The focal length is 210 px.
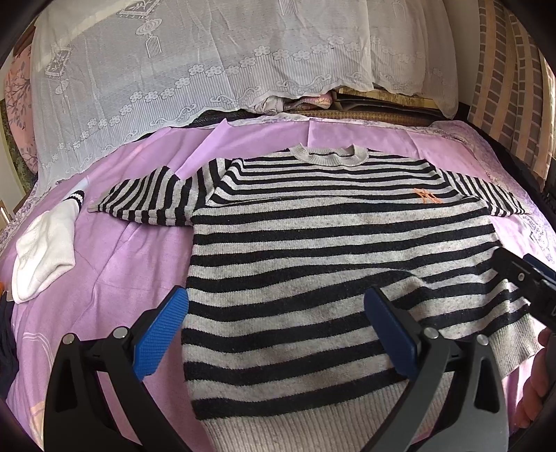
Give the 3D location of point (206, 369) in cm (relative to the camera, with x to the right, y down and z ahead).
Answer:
(-5.0, 10.2, 12.4)

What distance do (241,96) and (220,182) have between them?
46.6cm

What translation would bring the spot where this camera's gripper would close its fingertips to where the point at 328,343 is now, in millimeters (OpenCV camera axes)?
(39, 50, 8)

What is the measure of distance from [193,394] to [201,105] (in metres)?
0.744

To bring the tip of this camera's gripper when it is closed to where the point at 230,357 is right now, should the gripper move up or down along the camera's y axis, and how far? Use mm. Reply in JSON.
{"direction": "down", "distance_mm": 64}

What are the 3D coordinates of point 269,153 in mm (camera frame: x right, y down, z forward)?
(-14, -154, 423)

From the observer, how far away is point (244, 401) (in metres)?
0.109

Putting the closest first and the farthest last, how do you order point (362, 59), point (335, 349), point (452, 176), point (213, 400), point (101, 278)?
point (213, 400), point (335, 349), point (101, 278), point (452, 176), point (362, 59)

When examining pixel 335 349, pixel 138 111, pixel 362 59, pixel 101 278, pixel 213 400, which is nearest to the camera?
pixel 213 400

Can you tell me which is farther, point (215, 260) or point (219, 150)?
point (219, 150)

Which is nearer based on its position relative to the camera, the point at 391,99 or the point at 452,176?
the point at 452,176

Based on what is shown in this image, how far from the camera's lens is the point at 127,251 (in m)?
0.242

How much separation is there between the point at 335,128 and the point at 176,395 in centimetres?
56.2

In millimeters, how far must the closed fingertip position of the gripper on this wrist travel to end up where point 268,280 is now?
58

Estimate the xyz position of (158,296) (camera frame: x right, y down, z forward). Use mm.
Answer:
(-123, 71, 191)

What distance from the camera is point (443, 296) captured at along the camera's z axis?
139 millimetres

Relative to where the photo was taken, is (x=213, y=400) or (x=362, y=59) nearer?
(x=213, y=400)

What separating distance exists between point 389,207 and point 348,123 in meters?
0.345

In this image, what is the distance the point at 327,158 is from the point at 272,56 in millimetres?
419

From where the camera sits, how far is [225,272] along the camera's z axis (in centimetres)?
19.9

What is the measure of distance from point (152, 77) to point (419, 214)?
32.02 inches

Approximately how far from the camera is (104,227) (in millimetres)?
266

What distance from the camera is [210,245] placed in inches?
8.75

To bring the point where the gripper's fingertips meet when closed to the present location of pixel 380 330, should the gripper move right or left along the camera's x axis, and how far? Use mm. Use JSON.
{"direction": "right", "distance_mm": 51}

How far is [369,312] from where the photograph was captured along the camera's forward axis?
102 millimetres

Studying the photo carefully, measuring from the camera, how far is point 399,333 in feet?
0.228

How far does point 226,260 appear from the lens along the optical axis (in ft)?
0.680
